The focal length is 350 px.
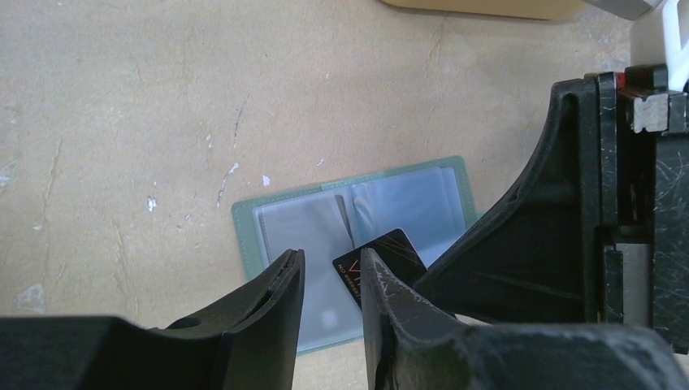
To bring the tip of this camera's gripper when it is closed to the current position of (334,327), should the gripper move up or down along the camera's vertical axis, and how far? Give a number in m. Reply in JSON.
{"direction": "down", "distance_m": 0.060}

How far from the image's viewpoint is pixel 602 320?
118 mm

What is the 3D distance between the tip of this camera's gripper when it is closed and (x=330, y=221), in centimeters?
8.3

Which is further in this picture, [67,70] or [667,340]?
[67,70]

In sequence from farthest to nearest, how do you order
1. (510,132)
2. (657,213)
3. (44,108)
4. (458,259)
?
(510,132) → (44,108) → (458,259) → (657,213)

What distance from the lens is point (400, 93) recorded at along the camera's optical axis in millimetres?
242

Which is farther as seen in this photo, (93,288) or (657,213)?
(93,288)

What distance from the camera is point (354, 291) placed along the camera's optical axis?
22.8 cm

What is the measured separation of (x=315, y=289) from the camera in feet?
0.742

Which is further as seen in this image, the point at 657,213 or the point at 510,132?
the point at 510,132

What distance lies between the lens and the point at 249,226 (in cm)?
22.3

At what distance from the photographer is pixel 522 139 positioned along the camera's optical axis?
25.5cm

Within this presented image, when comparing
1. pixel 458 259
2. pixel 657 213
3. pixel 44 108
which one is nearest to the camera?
pixel 657 213

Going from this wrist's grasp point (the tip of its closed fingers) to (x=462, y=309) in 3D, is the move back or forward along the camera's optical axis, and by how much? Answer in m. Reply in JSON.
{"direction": "forward", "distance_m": 0.020}

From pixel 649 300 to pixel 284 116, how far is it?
7.93 inches

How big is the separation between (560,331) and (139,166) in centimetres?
23.8

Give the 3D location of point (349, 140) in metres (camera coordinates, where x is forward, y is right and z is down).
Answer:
(0.235, 0.000, -0.039)

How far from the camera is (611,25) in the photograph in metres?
0.271

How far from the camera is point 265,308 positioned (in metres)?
0.081

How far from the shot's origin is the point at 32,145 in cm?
20.6

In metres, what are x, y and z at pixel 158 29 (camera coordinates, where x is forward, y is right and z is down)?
(0.219, -0.122, -0.107)

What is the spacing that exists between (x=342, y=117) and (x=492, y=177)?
4.56 inches

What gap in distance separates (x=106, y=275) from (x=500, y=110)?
28.4 cm

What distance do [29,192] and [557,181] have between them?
27.6 cm

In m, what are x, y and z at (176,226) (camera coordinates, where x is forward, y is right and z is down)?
(0.216, -0.108, 0.017)

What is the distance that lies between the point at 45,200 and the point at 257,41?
6.35 inches

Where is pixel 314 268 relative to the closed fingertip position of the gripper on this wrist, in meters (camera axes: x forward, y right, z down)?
(0.078, -0.015, 0.020)
